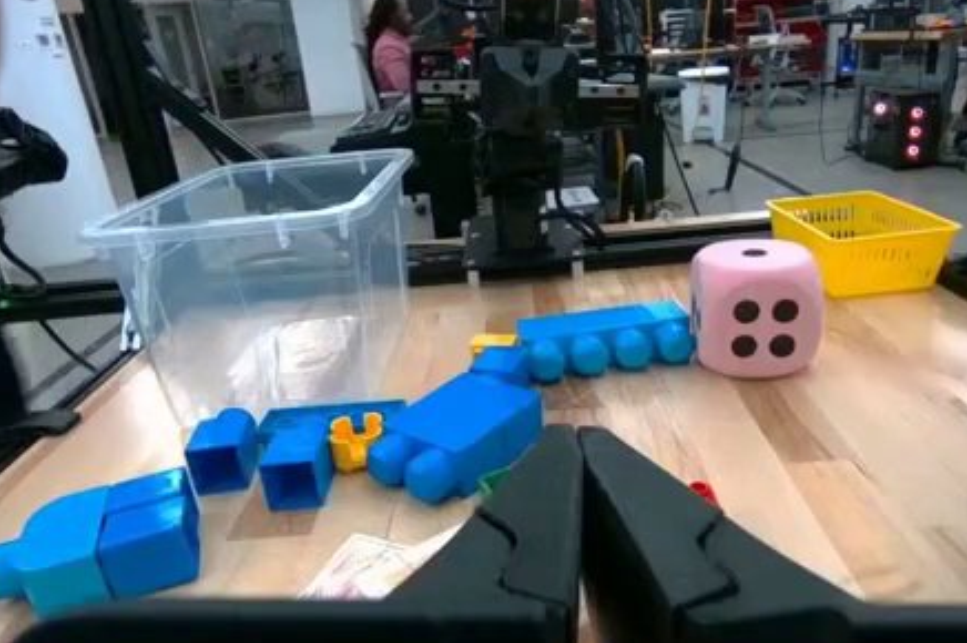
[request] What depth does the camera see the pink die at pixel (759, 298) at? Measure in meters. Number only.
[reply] 0.476
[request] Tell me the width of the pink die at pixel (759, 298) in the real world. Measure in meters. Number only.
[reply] 0.085
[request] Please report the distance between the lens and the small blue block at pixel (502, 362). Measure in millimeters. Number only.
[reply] 491
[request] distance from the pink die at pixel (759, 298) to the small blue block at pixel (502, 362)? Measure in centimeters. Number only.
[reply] 17.6
